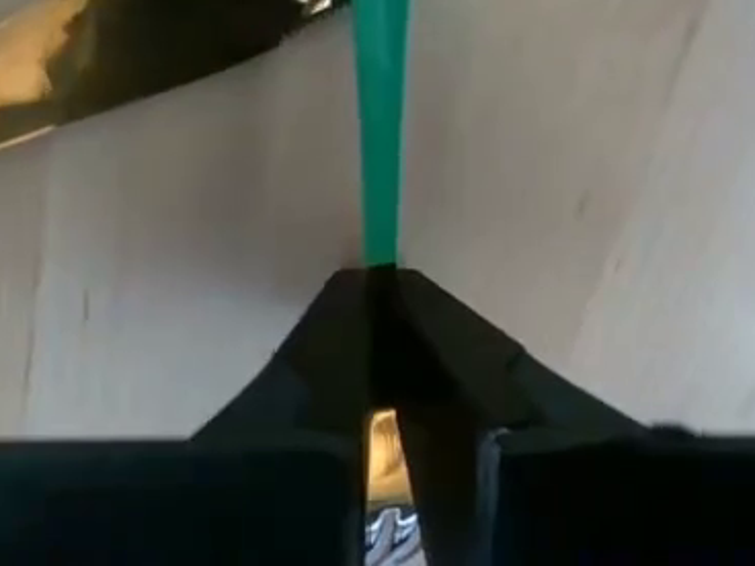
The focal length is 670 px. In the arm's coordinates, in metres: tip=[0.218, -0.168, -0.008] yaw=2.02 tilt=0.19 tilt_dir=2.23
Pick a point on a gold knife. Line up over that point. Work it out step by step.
Gold knife: at (124, 23)
Going straight down, the gripper lands at: (363, 298)
Gap right in the picture ~ -0.035 m
Gap up in the picture ~ 0.047 m
Picture right, in the arm's axes = (cos(yaw), sin(yaw)) = (cos(2.02), sin(2.02)) = (-0.434, 0.901)
Picture up, in the arm's axes = (-sin(yaw), cos(yaw)) = (-0.901, -0.434)
Move = gap right * picture right + gap up * picture up = -0.035 * (-0.434, 0.901) + 0.047 * (-0.901, -0.434) = (-0.027, -0.052) m
New position = tip + move = (0.218, -0.168) + (-0.027, -0.052) = (0.191, -0.220) m
Length of the move = sqrt((-0.027)**2 + (-0.052)**2) = 0.059 m
Lined up before moving (within 0.02 m)? 0.059 >= 0.02, so no
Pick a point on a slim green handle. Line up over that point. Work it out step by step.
Slim green handle: at (374, 72)
Going straight down, the gripper lands at: (363, 298)
Gap right in the picture ~ -0.001 m
Gap up in the picture ~ 0.039 m
Picture right, in the arm's axes = (cos(yaw), sin(yaw)) = (cos(2.02), sin(2.02)) = (-0.434, 0.901)
Picture up, in the arm's axes = (-sin(yaw), cos(yaw)) = (-0.901, -0.434)
Move = gap right * picture right + gap up * picture up = -0.001 * (-0.434, 0.901) + 0.039 * (-0.901, -0.434) = (-0.035, -0.018) m
New position = tip + move = (0.218, -0.168) + (-0.035, -0.018) = (0.183, -0.186) m
Length of the move = sqrt((-0.035)**2 + (-0.018)**2) = 0.039 m
Lined up before moving (within 0.02 m)? 0.039 >= 0.02, so no
